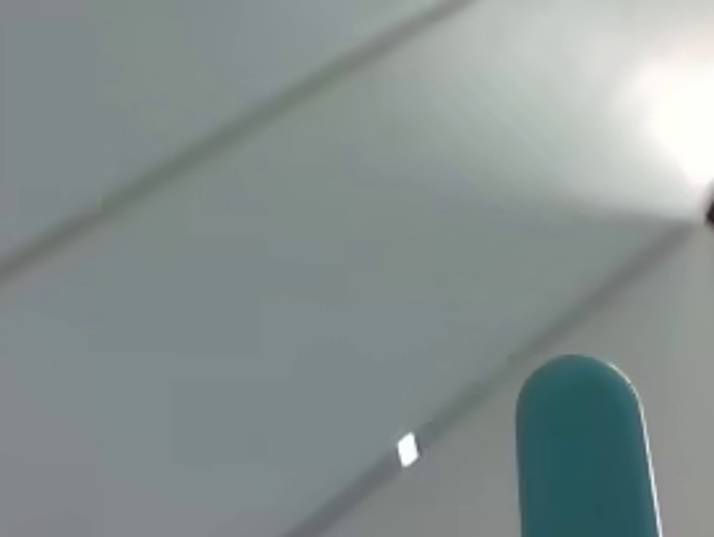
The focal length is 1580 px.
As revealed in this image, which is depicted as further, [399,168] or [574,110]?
[574,110]

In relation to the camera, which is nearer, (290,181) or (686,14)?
(290,181)

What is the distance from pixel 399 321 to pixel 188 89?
0.305 metres

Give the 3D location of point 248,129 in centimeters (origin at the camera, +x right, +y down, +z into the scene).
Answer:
(-4.1, -5.3, 60.5)

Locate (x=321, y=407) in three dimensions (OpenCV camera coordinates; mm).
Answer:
(-19, 73, 835)

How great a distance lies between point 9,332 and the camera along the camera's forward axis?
0.570 m

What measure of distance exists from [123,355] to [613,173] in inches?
15.71

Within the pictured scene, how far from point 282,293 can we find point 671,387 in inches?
15.89

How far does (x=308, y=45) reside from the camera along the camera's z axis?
60.1 centimetres

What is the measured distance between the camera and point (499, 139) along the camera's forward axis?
2.593 feet

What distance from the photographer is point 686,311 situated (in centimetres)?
107.7

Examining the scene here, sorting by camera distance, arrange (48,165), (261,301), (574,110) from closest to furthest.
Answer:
(48,165), (261,301), (574,110)

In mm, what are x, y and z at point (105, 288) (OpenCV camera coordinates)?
(-95, 8, 600)

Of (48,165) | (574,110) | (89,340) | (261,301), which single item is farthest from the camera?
(574,110)

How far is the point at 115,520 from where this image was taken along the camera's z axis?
0.732 m

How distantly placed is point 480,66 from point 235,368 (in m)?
0.178

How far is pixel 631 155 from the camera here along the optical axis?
37.14 inches

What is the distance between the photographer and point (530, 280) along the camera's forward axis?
0.948 m

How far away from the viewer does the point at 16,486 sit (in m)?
0.642

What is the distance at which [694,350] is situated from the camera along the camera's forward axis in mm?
1060

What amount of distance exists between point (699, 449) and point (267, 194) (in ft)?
1.523

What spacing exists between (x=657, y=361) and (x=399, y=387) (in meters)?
0.227
